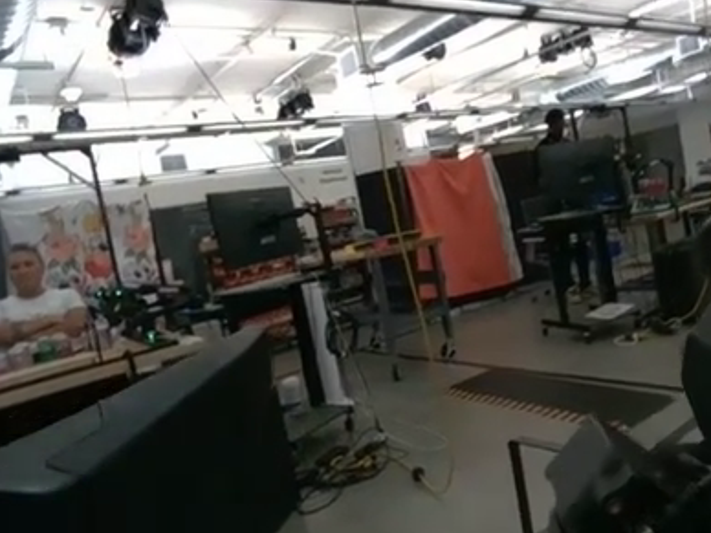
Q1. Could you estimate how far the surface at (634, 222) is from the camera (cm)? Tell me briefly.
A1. The surface at (634, 222) lies at roughly 443.9 centimeters from the camera.

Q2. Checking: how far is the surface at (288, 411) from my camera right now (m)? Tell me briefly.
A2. The depth of the surface at (288, 411) is 3.792 meters.

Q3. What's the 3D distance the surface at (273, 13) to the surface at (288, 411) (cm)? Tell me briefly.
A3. The surface at (273, 13) and the surface at (288, 411) are 326.7 centimeters apart.

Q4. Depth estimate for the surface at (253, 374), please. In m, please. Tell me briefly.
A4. In this image, the depth of the surface at (253, 374) is roughly 0.101 meters.

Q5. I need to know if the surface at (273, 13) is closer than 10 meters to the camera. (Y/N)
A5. Y.

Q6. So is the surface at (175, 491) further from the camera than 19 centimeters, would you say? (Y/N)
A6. N.

